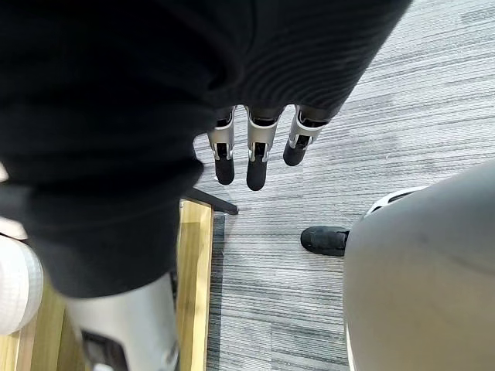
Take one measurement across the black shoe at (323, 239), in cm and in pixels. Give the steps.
Physical span ≈ 6.2 cm
Endpoints: (322, 254), (325, 227)
Span in the image = √((325 − 322)² + (254 − 227)²) = 27 px
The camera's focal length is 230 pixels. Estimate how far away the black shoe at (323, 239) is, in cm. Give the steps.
Distance = focal length × physical span ÷ span in the image = 230 × 6.2 ÷ 27 = 52.8 cm
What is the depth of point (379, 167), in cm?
51.4
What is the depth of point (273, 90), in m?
0.067
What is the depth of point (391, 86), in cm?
53.8
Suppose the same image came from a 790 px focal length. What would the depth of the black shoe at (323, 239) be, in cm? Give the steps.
Distance = focal length × physical span ÷ span in the image = 790 × 6.2 ÷ 27 = 181.4 cm
